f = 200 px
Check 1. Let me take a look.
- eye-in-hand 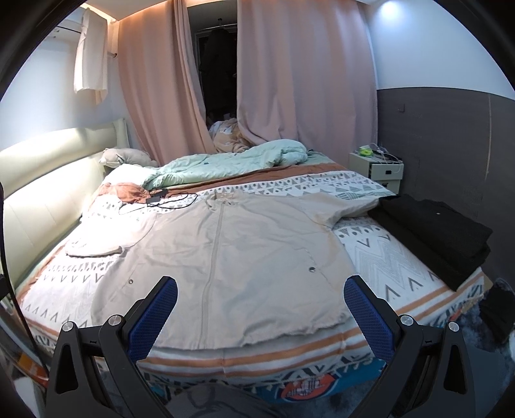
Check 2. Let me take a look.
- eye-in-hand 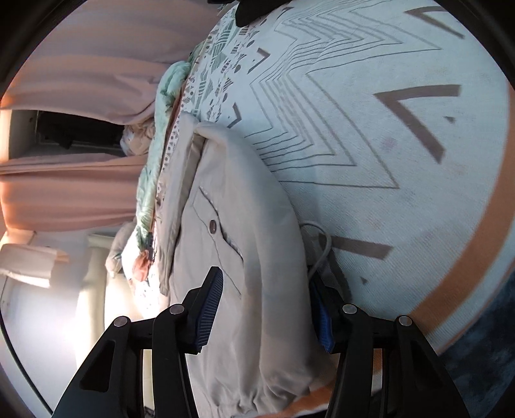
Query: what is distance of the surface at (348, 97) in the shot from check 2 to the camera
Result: About 0.080 m.
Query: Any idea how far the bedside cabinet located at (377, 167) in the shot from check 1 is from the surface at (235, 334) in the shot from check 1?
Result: About 1.687 m.
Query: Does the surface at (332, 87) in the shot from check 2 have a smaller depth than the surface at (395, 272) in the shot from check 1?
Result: Yep.
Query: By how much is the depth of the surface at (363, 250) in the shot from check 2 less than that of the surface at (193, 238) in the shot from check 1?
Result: 0.559 m.
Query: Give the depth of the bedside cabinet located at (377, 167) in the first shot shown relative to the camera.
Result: About 1.449 m.
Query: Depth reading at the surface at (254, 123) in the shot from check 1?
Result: About 1.615 m.
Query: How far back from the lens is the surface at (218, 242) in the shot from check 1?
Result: About 0.591 m.
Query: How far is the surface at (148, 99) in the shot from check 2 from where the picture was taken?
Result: About 1.100 m.
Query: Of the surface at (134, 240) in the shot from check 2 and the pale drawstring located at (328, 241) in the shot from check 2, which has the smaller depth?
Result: The pale drawstring located at (328, 241) in the shot from check 2.
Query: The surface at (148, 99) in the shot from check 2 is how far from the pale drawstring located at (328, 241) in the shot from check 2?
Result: About 1.623 m.
